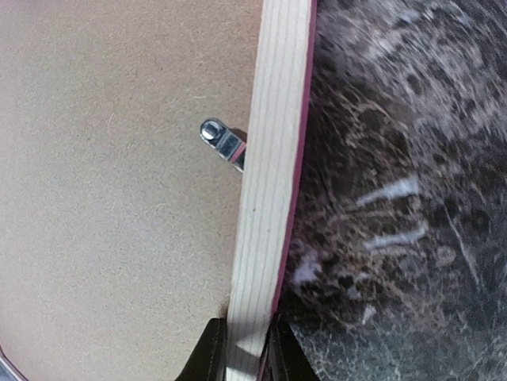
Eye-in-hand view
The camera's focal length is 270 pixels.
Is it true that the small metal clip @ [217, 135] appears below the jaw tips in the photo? No
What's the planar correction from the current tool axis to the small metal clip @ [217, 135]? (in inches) Left: 0.4 in / up: 2.6 in
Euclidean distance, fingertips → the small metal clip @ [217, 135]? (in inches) Roughly 2.8 in
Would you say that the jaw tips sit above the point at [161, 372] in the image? Yes
